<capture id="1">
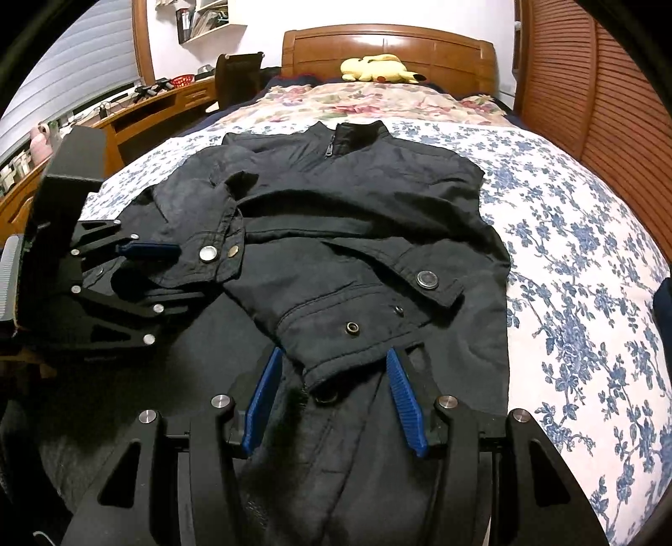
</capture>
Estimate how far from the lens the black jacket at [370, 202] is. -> 19.6 centimeters
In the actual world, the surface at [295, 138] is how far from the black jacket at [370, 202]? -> 33.7 centimeters
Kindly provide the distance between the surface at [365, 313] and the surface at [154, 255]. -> 17.0 centimeters
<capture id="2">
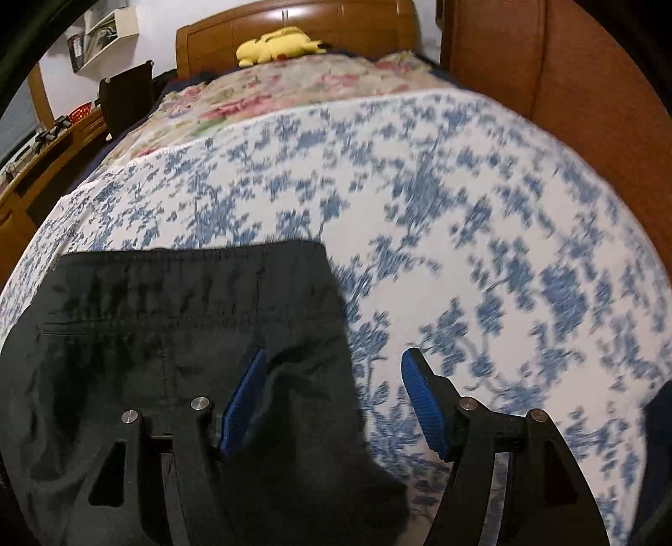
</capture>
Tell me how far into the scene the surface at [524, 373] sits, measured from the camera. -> 12.3 centimeters
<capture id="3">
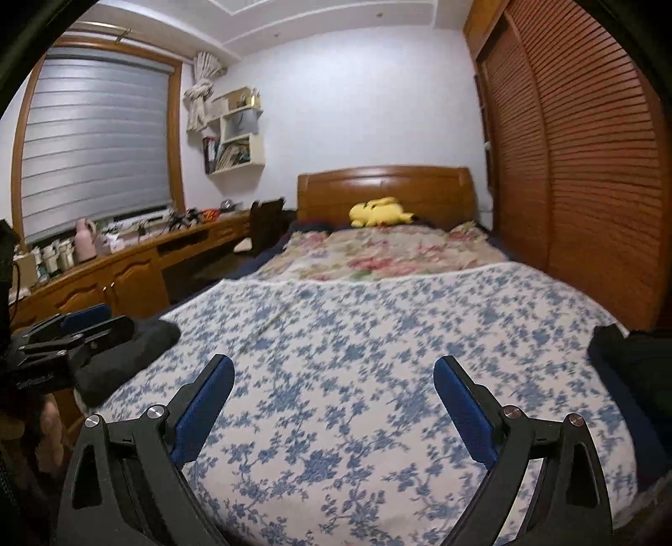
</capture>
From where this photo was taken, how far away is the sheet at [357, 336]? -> 60.3 centimeters
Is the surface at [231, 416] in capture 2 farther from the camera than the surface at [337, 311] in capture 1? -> No
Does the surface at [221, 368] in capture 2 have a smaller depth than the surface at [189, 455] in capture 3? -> No
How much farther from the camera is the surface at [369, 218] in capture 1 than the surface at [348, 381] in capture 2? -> 5.1 centimeters
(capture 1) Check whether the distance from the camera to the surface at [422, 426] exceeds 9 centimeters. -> No
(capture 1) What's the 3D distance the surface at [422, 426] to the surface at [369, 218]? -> 16.1 centimeters
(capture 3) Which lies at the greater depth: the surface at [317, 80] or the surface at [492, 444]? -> The surface at [317, 80]
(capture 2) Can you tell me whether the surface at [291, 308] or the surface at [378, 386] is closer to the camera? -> The surface at [378, 386]
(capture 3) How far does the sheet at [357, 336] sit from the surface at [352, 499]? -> 40.5 centimeters
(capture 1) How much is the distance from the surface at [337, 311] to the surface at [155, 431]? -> 11.0 centimeters
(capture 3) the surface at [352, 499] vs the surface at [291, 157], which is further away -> The surface at [291, 157]
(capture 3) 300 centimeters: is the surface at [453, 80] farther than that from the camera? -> No
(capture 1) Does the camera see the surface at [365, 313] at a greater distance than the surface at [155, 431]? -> Yes
